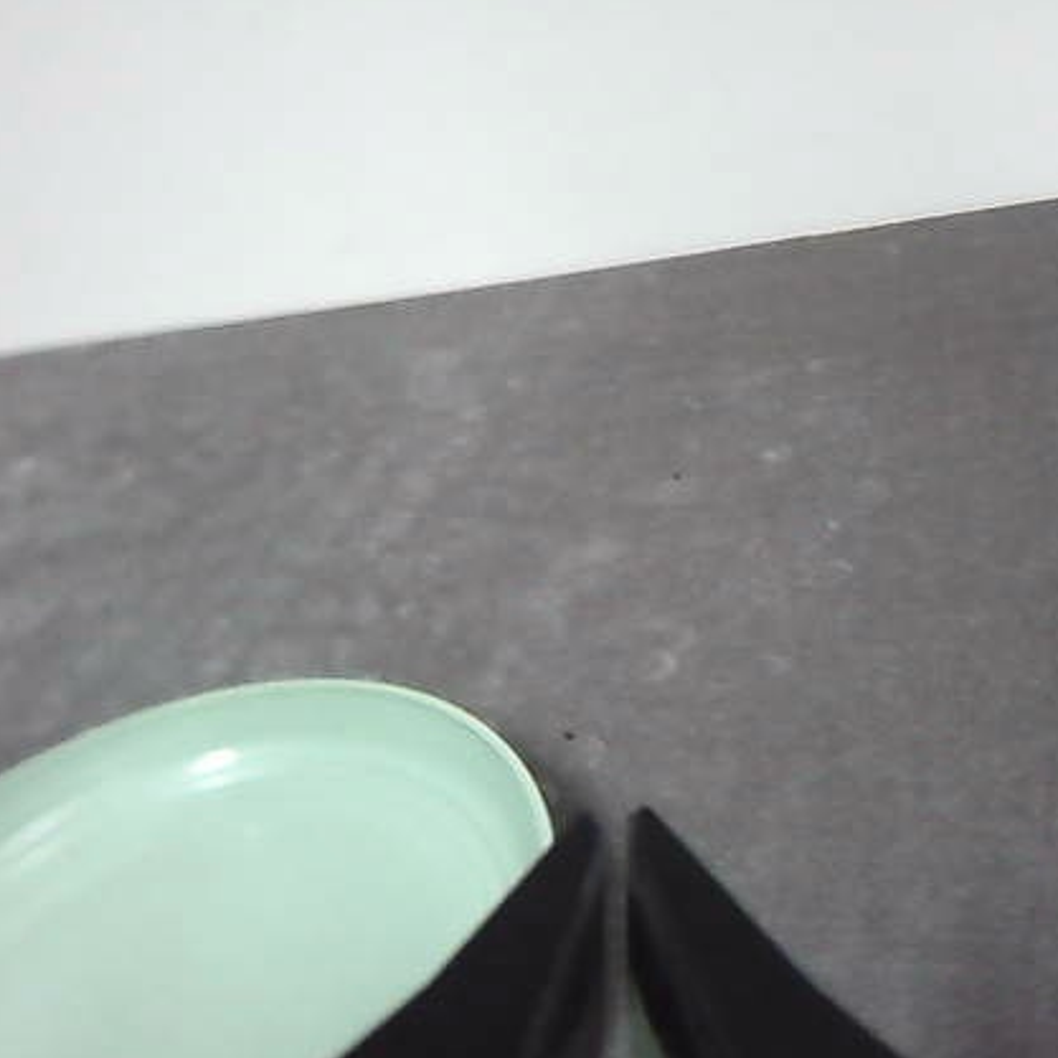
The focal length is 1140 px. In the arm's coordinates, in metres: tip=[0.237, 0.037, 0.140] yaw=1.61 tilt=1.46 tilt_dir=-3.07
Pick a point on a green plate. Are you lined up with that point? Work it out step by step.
Green plate: pixel (158, 934)
Going straight down, the gripper lands: below the image
Gap right in the image ≈ -0.149 m
Gap up in the image ≈ 0.125 m
Image right, in the arm's axes = (cos(yaw), sin(yaw)) = (cos(1.61), sin(1.61)) = (-0.039, 0.999)
Image up, in the arm's axes = (-sin(yaw), cos(yaw)) = (-0.999, -0.039)
Move = gap right × image right + gap up × image up = -0.149 × (-0.039, 0.999) + 0.125 × (-0.999, -0.039) = (-0.119, -0.154) m
Target = tip + move = (0.237, 0.037) + (-0.119, -0.154) = (0.118, -0.117) m
Length of the move = √((-0.119)² + (-0.154)²) = 0.195 m
Lined up (within 0.02 m)? 0.195 ≥ 0.02, so no
